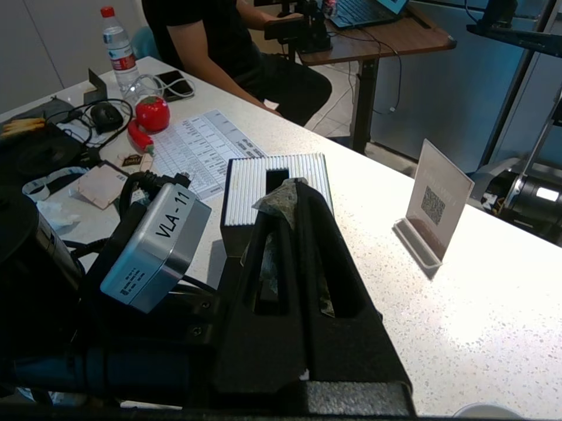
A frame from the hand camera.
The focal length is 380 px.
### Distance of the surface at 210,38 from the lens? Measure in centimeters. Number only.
117

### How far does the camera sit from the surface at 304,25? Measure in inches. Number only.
48

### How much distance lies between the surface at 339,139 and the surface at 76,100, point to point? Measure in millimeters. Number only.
1414

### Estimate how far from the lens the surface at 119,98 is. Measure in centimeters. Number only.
102

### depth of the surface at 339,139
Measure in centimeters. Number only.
212

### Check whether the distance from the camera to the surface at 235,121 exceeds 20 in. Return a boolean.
true

